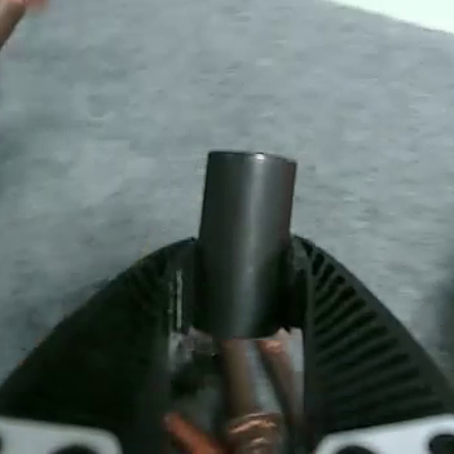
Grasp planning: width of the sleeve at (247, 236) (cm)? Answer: ~1.9 centimetres
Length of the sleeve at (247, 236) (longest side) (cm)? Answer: ~3.8 centimetres
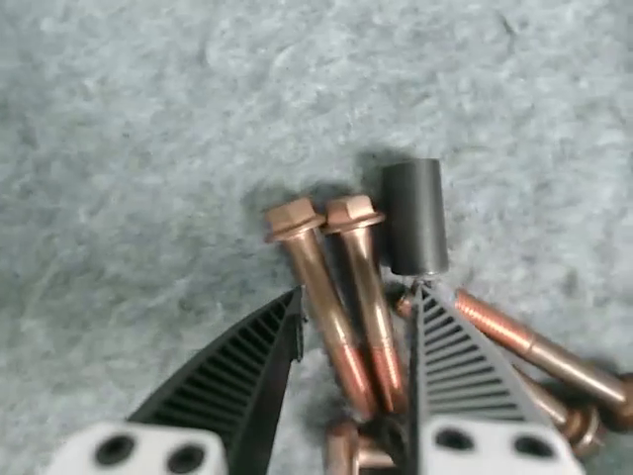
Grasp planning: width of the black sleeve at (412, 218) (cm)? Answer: ~1.7 centimetres
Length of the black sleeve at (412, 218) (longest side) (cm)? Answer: ~3.3 centimetres
